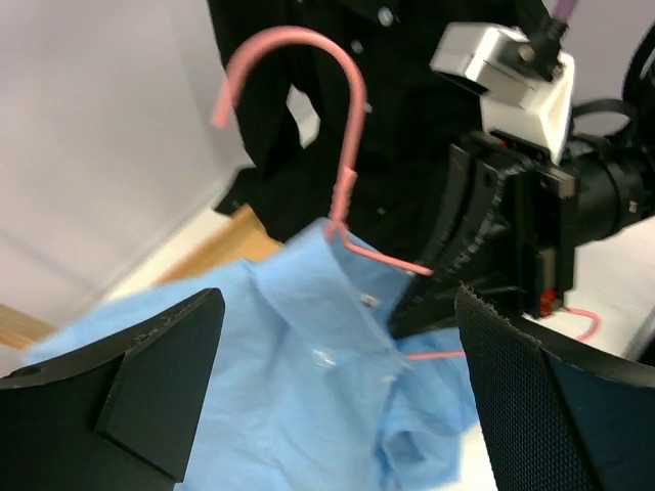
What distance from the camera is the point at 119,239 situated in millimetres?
755

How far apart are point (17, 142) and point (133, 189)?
0.19m

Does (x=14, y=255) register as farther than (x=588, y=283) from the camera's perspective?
Yes

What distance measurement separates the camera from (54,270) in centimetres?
69.8

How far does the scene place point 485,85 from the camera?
184mm

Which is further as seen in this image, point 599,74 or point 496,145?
point 599,74

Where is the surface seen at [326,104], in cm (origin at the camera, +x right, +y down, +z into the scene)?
(-0.9, -20.8, 58.7)

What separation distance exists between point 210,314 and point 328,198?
1.957 ft

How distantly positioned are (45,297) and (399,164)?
2.180ft

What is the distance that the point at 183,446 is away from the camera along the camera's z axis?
0.374 ft

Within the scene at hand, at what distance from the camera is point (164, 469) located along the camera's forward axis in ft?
0.34

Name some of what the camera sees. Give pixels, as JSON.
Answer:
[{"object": "shirt", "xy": [297, 368]}, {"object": "hanger", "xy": [353, 124]}]

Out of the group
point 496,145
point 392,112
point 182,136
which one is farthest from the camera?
point 182,136

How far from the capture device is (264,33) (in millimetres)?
544

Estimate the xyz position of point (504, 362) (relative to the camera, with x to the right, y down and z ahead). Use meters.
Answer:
(0.045, 0.031, 0.105)

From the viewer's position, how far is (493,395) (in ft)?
0.37

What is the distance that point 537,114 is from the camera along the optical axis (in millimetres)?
187

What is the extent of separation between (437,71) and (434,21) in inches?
8.79
